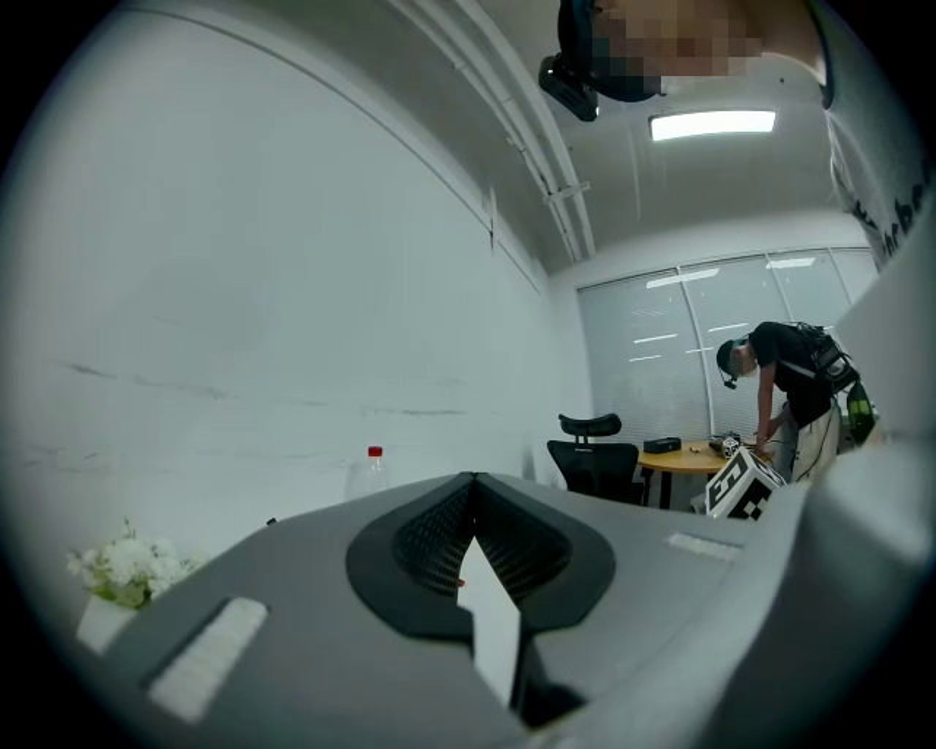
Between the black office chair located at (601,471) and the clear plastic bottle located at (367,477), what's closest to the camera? clear plastic bottle
